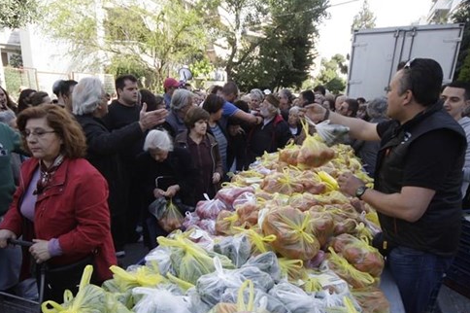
Is point (3,272) nearer to the camera than the woman in red coat at (58,202), or the other way round? Format: JSON
Answer:
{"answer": "woman in red coat at (58,202)"}
Estimate how far from the lens the man wearing cap at (412,184) is. In centimetres, please. Format: JSON
Answer:
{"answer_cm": 194}
Along the viewing direction, how far away is point (286,233)? In centimetres, please. Format: JSON
Answer:
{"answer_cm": 199}
Distance from camera to point (50,191): does it exceed 93 cm? Format: JSON
Answer:
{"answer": true}
Calculate the distance from the man wearing cap at (412,184) to the woman in red coat at (58,202). In centimetres, please. Format: JSON
Answer:
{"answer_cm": 179}
What's the depth of point (419,146) in this frame? In centimetres, please. Format: JSON
Answer:
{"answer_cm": 192}
